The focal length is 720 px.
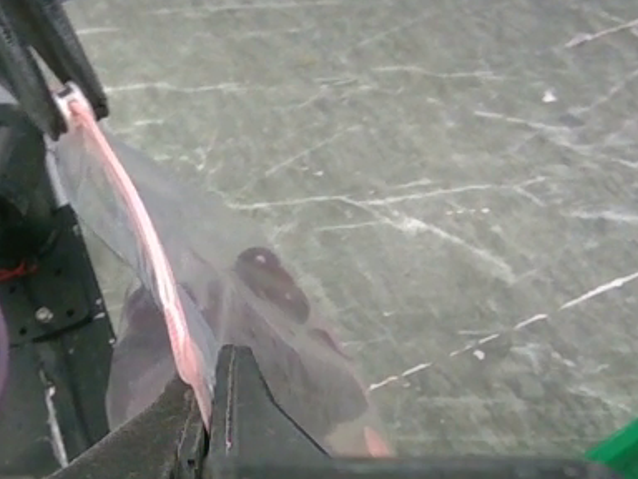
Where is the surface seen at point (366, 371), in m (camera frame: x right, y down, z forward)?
(0.035, 0.101, 0.553)

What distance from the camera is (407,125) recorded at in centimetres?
66.3

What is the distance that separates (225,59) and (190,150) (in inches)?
4.34

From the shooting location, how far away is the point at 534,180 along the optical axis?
0.635m

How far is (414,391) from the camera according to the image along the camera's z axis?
0.546 meters

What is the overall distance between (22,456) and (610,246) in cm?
49.0

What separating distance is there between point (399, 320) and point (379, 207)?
0.104m

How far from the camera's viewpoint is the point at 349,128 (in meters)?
0.663

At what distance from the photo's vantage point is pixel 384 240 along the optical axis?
60.8 cm

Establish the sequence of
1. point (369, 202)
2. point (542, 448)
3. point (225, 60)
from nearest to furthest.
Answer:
point (542, 448) < point (369, 202) < point (225, 60)

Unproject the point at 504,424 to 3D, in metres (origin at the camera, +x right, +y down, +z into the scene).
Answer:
(0.134, 0.135, 0.535)

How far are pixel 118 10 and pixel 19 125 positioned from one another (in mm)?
284

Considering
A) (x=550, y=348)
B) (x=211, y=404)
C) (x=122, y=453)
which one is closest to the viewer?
(x=122, y=453)

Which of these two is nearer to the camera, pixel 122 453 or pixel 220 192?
pixel 122 453

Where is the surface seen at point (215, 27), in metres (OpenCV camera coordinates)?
(-0.105, -0.212, 0.724)

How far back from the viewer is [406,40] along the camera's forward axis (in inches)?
28.02

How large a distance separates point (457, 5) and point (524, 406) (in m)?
0.401

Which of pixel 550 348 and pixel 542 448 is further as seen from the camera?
pixel 550 348

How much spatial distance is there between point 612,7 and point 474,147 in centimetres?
21.8

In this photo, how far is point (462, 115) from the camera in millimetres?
668

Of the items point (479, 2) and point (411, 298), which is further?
point (479, 2)

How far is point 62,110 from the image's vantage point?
0.218 metres

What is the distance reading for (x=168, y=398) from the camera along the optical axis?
0.106 m
